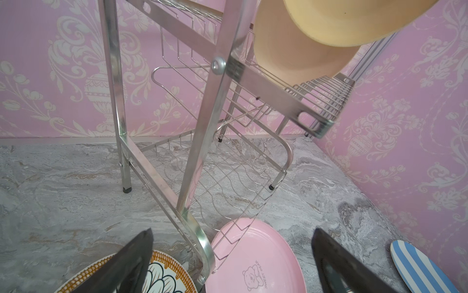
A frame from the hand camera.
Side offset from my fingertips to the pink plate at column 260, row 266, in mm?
62 millimetres right

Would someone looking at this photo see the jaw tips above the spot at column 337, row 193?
No

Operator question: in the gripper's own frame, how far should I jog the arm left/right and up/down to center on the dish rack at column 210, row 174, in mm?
57 millimetres left; 194 millimetres down

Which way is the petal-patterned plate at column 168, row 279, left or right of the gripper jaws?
Left

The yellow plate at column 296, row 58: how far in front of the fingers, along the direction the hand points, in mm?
252 millimetres

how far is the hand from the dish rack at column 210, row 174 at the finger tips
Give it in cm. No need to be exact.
38 centimetres

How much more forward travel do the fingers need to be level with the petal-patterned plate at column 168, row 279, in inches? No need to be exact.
3 inches

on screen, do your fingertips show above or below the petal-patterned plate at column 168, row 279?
Above

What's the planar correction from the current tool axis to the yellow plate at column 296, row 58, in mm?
115 millimetres right; 84 millimetres up

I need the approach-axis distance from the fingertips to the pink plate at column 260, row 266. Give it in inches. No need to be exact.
5 inches

